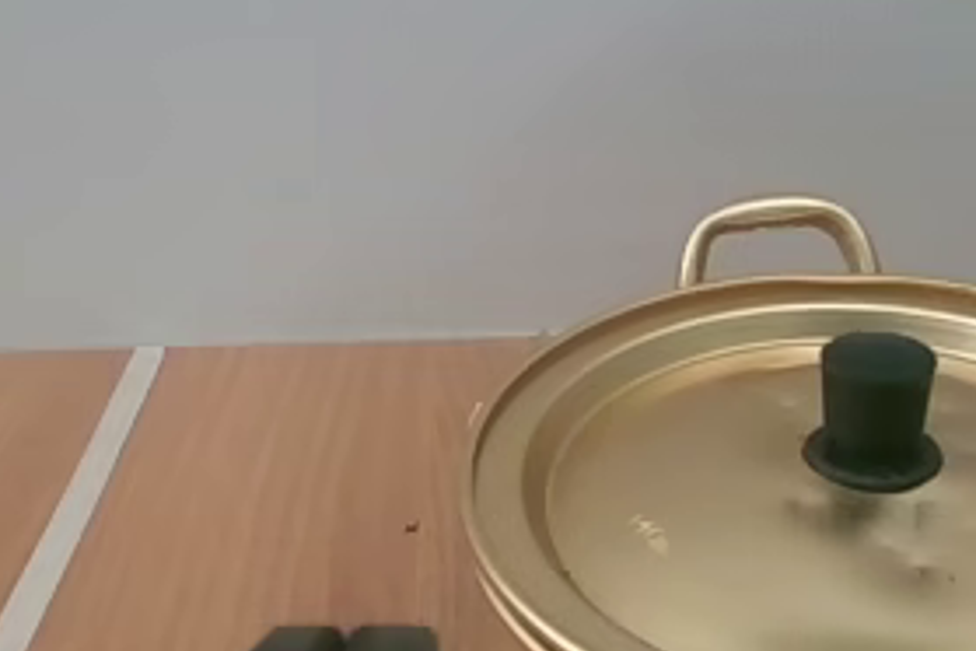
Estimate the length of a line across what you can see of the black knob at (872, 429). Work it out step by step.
Physical size ≈ 3.1 cm
Endpoints: (872, 334), (872, 491)
Size in the image = 491 - 334 = 157 px
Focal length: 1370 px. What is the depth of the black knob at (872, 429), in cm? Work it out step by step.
Depth = focal length * physical size / size in the image = 1370 * 3.1 / 157 = 27.1 cm
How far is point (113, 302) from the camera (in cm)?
49.8
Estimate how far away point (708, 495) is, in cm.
27.3
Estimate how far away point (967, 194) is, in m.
0.468
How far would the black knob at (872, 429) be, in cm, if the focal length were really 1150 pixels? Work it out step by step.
Depth = focal length * physical size / size in the image = 1150 * 3.1 / 157 = 22.7 cm
